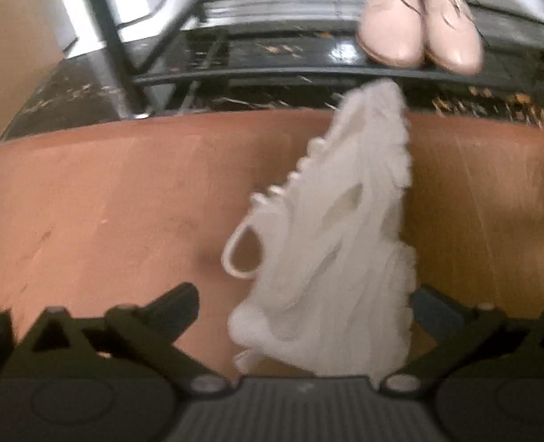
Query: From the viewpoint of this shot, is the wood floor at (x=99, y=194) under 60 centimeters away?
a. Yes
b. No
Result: a
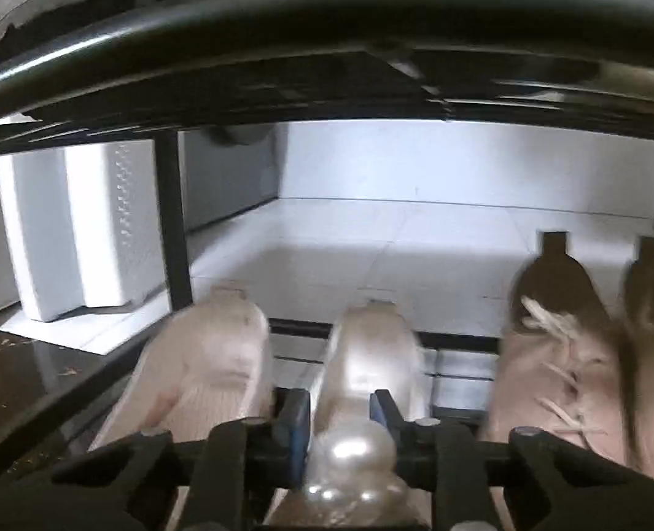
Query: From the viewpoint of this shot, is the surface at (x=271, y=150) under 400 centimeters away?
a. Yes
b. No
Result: a
